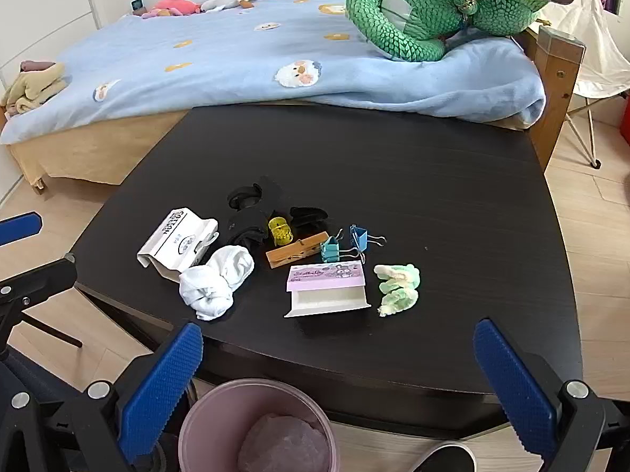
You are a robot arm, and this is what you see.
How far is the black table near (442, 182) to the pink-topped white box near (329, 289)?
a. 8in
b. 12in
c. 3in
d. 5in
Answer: a.
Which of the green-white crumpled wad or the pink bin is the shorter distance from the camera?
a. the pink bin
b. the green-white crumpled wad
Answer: b.
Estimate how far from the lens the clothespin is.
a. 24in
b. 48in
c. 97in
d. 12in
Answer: d.
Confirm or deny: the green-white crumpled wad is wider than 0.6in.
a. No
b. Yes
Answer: b.
